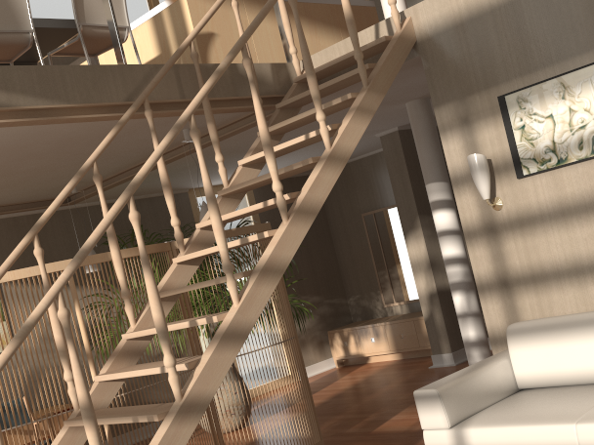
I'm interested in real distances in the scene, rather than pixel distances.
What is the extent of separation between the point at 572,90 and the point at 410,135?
4020 mm

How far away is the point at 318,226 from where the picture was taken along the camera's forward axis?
424 inches

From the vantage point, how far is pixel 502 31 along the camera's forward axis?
4871 mm

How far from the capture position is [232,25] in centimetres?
717

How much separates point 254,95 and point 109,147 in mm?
2391

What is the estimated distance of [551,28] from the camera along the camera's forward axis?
4646mm

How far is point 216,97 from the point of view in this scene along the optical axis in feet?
18.4

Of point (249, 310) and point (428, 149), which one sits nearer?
point (249, 310)

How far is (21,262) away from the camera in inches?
324

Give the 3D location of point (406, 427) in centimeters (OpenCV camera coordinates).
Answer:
(79, 147, 612)

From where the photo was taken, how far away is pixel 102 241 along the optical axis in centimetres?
881

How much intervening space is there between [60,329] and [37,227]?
0.53m

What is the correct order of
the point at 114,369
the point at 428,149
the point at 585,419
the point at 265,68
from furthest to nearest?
the point at 428,149
the point at 265,68
the point at 114,369
the point at 585,419

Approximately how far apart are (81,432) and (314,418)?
178 centimetres

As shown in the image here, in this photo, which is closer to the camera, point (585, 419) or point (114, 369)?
point (585, 419)

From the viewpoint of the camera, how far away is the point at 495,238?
5.10 meters

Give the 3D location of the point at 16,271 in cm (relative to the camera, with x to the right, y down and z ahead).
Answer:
(-144, 26, 460)

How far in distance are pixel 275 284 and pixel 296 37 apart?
3.91m

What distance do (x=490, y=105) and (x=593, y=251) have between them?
104cm

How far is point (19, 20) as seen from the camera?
5.82 m

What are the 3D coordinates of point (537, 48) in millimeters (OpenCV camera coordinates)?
(1329, -964, 4723)

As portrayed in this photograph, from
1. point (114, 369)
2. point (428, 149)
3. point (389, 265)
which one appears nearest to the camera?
point (114, 369)
